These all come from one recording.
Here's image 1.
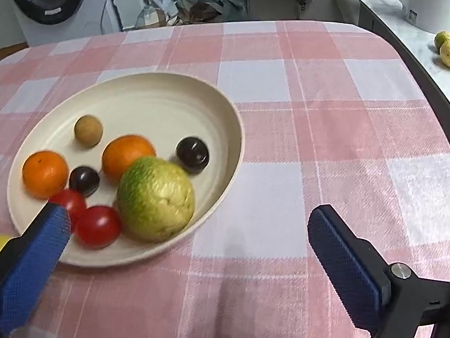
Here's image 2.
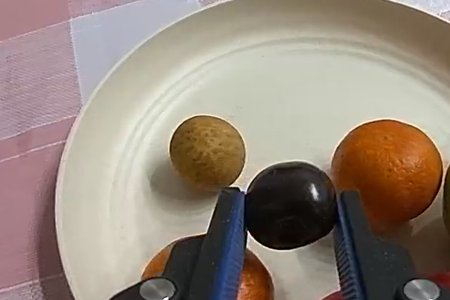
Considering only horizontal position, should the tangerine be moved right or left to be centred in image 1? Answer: right
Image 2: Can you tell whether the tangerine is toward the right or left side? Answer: right
